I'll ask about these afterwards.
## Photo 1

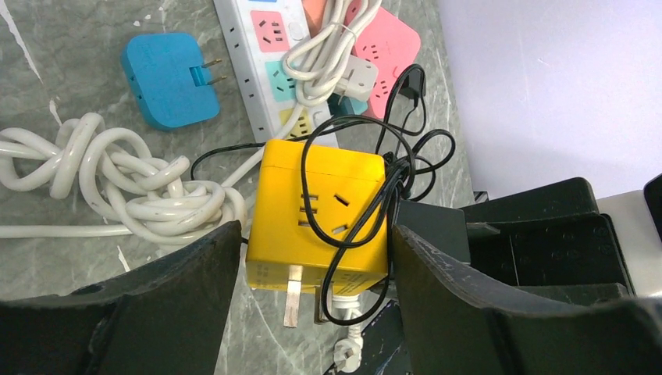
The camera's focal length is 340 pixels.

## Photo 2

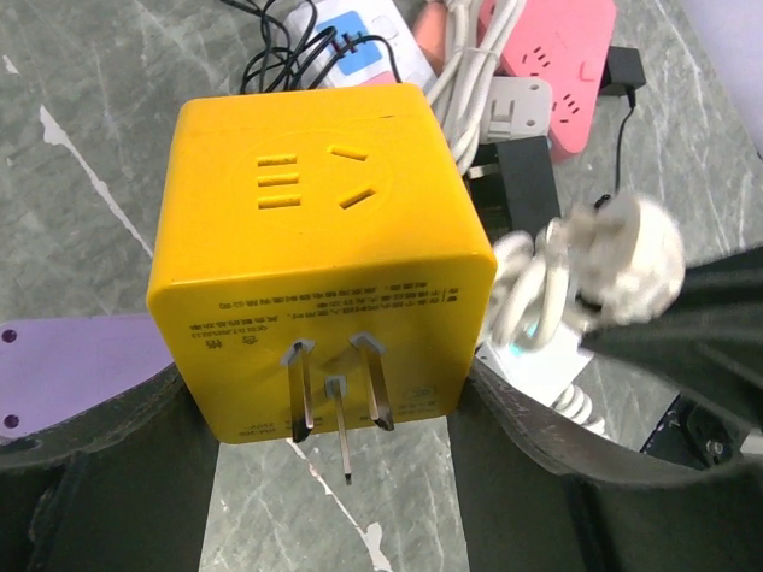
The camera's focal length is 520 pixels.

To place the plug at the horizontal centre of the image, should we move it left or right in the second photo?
left

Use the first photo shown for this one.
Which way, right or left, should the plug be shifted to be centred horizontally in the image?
right

